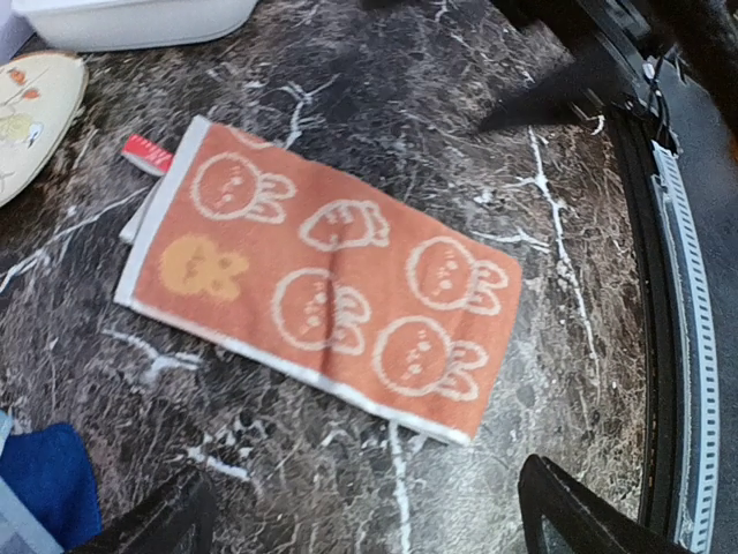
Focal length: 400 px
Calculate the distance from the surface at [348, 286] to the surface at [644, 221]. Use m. 0.325 m
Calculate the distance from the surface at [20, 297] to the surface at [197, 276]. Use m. 0.144 m
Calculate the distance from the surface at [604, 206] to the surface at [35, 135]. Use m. 0.525 m
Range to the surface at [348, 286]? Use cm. 23.8 cm
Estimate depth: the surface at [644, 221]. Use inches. 13.2 in
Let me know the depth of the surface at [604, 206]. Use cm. 33.0 cm
